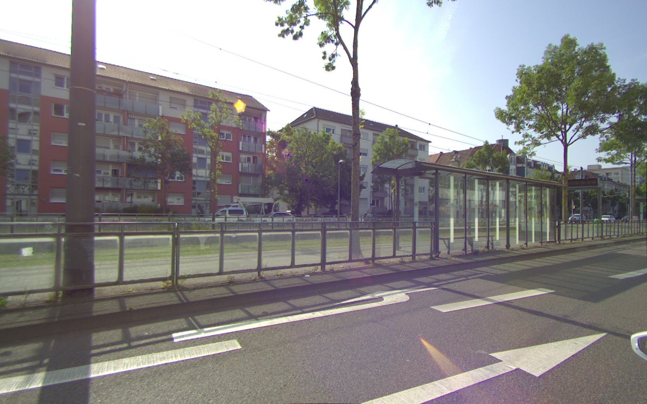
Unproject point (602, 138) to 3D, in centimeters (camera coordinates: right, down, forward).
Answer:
(1979, -452, 2374)

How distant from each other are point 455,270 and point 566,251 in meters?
6.97

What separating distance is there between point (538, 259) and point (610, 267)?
1586mm

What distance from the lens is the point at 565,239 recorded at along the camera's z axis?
14.5 metres

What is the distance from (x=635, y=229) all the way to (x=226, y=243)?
26.1m

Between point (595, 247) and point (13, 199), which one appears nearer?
point (595, 247)

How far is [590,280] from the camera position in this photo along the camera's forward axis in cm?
695

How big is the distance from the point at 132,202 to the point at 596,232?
37.8m

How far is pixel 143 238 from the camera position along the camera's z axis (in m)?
13.2

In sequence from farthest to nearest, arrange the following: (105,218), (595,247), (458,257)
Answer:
(595,247)
(458,257)
(105,218)

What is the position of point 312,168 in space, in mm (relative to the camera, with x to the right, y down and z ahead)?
(-1497, -3797, 36104)

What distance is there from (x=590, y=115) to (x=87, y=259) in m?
19.3

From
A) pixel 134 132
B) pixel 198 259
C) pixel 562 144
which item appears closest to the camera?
pixel 198 259

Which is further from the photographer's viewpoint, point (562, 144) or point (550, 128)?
point (550, 128)

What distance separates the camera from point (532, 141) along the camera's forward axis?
1626 centimetres

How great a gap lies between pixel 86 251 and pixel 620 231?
2611cm

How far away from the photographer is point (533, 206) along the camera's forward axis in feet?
47.7

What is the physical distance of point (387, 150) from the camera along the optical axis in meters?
26.0

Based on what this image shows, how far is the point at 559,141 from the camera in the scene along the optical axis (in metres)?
16.3

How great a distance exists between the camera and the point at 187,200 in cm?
3866

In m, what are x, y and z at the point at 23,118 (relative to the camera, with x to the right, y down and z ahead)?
(-31.57, -8.61, 34.64)

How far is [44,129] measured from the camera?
102 ft

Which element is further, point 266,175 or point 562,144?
point 266,175
